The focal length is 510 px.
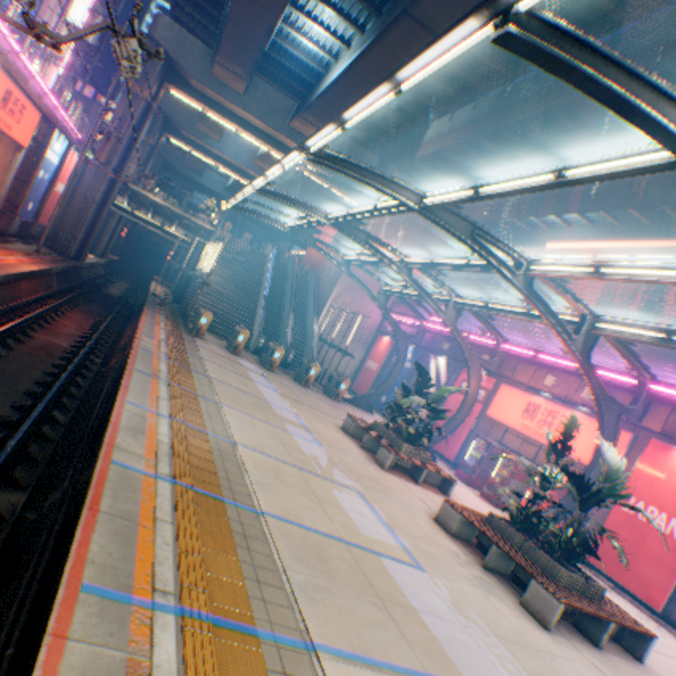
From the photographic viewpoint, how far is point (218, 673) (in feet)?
13.3

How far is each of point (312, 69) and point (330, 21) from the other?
4.76 metres

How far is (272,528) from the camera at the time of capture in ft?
23.9

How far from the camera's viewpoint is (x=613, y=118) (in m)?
21.1

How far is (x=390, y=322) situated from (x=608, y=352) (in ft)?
38.7

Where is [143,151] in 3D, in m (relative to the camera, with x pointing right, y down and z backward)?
(-16.84, -15.96, -43.28)

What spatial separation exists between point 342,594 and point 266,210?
66.4 metres

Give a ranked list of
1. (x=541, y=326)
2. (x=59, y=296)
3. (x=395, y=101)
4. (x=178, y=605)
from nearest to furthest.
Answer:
(x=178, y=605)
(x=59, y=296)
(x=395, y=101)
(x=541, y=326)

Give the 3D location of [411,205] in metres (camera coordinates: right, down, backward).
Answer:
(1.75, -3.22, -12.83)

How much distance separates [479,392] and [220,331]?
1489 cm

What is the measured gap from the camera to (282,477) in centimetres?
982

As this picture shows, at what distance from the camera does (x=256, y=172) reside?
4646 centimetres

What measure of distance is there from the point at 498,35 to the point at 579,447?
16.1 m

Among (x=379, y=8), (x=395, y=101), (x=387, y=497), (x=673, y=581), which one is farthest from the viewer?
(x=395, y=101)

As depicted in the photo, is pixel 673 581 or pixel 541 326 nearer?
pixel 673 581

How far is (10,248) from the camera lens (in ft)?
71.4

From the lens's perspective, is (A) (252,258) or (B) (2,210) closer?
(B) (2,210)

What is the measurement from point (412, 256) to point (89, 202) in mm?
21577

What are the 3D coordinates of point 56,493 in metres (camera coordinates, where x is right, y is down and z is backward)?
(-4.31, 2.39, -7.38)

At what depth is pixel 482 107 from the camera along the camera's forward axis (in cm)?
2793

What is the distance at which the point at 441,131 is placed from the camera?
31.5m

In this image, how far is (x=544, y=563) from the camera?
10441mm

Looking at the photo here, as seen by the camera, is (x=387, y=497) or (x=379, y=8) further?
(x=379, y=8)
